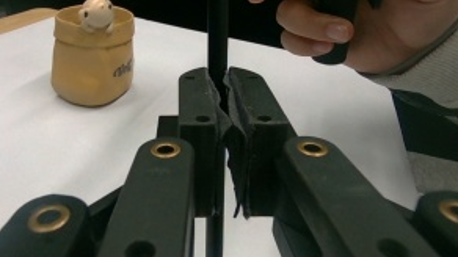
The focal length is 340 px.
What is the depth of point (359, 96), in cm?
41.5
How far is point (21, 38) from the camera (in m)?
0.46
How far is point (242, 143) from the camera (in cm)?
8.0
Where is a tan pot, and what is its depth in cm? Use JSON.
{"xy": [93, 60], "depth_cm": 30.3}
